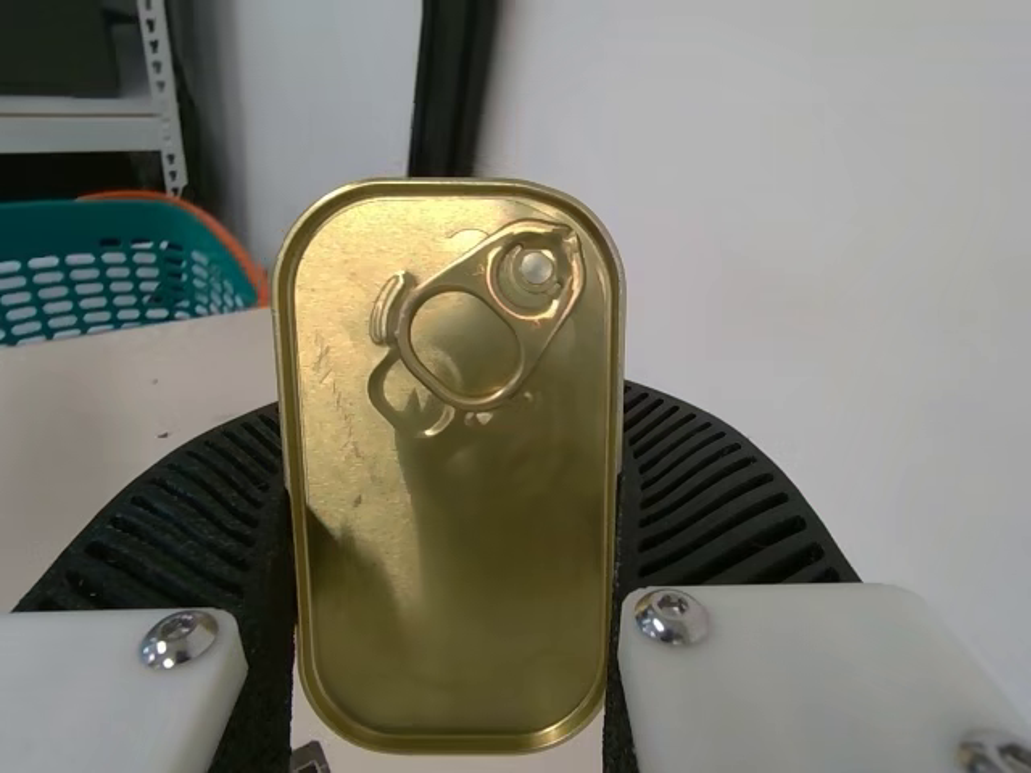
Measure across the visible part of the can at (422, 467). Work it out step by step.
True size ≈ 4.8 cm
Edges: (285, 467), (617, 467)
Size in pixels = 617 − 285 = 332 px
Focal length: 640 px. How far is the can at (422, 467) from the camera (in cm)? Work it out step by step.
Depth = focal length × true size ÷ size in pixels = 640 × 4.8 ÷ 332 = 9.3 cm
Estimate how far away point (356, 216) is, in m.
0.087
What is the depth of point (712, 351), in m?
0.390
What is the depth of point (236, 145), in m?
1.008
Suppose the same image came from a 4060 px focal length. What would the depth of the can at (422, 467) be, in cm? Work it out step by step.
Depth = focal length × true size ÷ size in pixels = 4060 × 4.8 ÷ 332 = 58.7 cm
